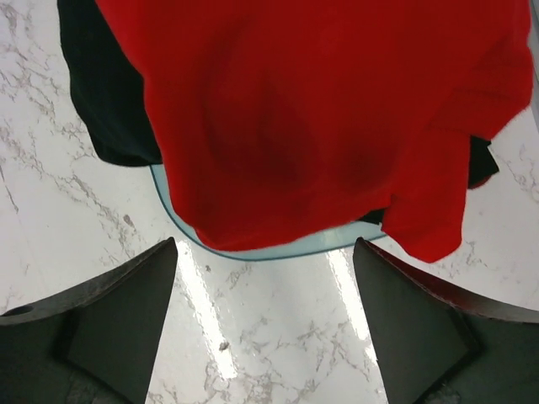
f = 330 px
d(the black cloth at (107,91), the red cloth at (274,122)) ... 3 inches.
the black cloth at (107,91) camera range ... 6 inches.
